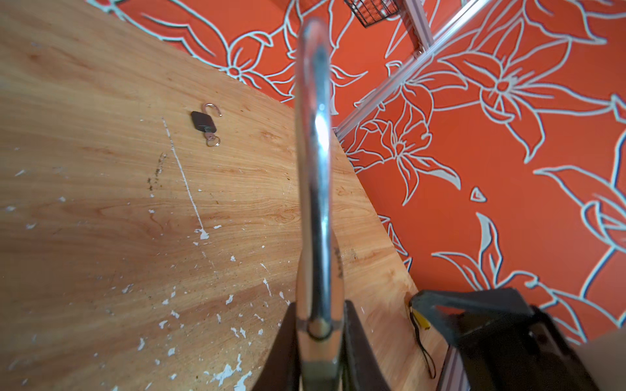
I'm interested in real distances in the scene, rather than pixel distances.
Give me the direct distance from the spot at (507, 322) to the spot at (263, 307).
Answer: 23 cm
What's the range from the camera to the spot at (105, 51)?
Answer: 30 cm
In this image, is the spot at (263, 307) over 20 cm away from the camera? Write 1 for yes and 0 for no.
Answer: 1
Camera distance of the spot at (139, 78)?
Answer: 32 cm
